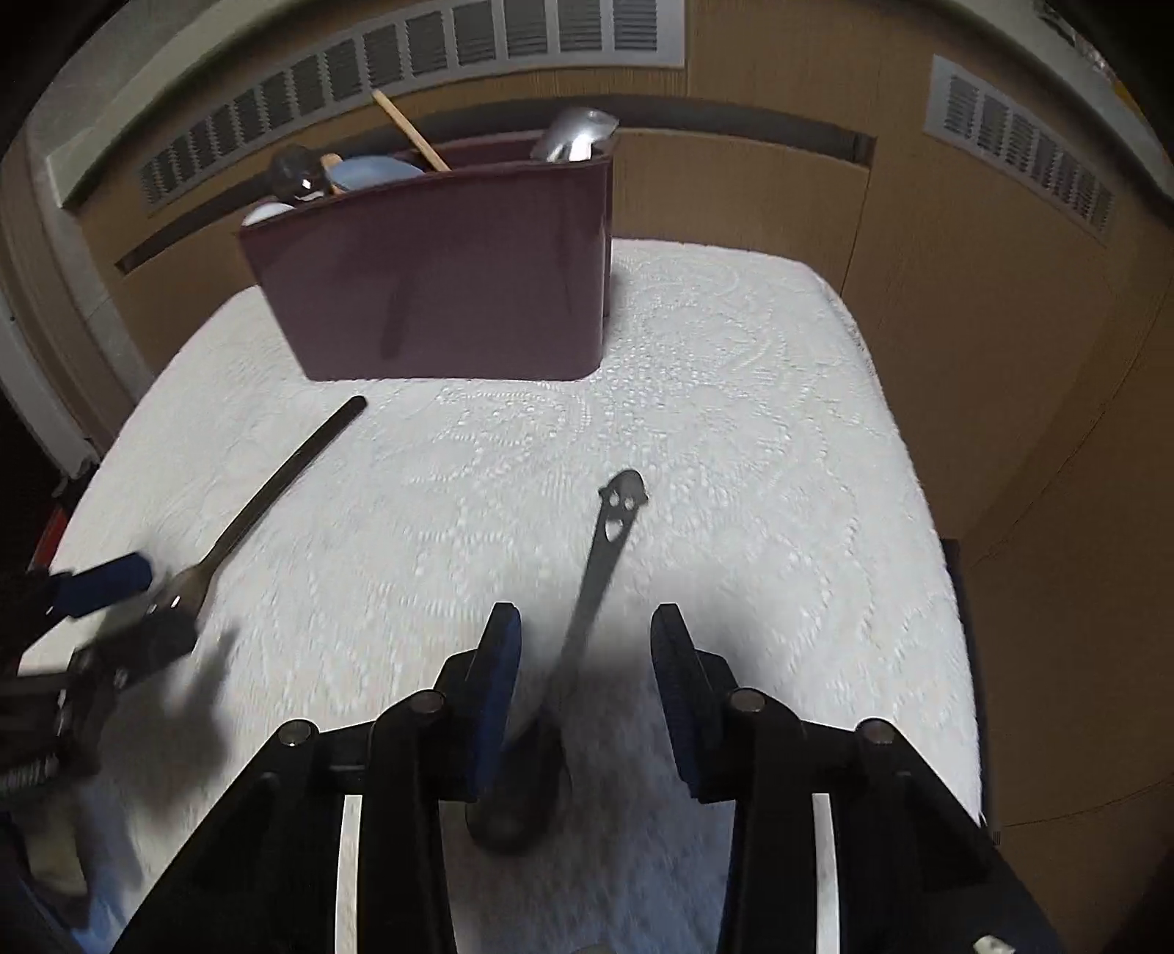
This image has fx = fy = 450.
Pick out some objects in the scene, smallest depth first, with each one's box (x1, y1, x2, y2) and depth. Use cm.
1. metal spoon: [466, 470, 648, 854], 10.4 cm
2. black utensil: [268, 144, 329, 204], 16.1 cm
3. purple plastic bin: [239, 133, 612, 380], 16.1 cm
4. metal spoon: [531, 106, 619, 163], 16.5 cm

